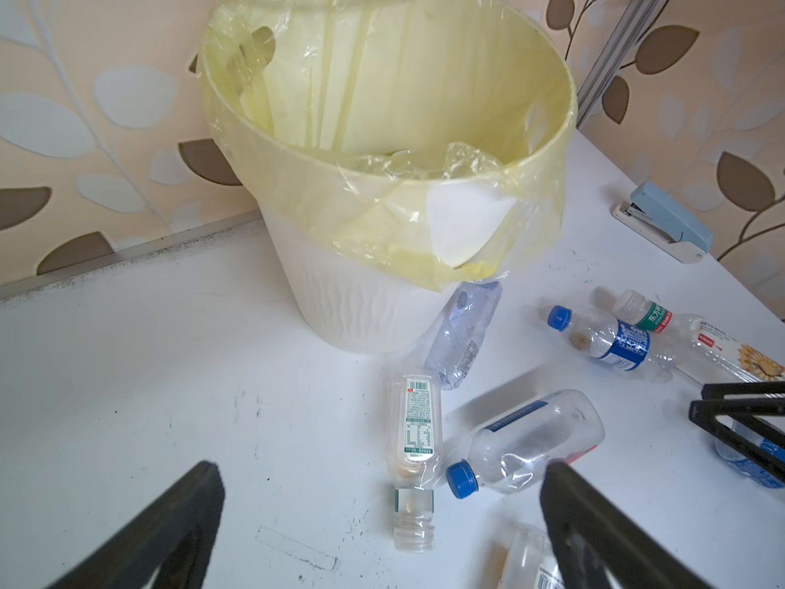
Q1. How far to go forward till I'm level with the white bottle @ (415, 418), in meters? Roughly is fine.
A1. about 0.19 m

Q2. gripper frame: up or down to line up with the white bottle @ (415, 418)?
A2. down

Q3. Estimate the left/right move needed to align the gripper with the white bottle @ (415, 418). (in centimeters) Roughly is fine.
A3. right: 3 cm

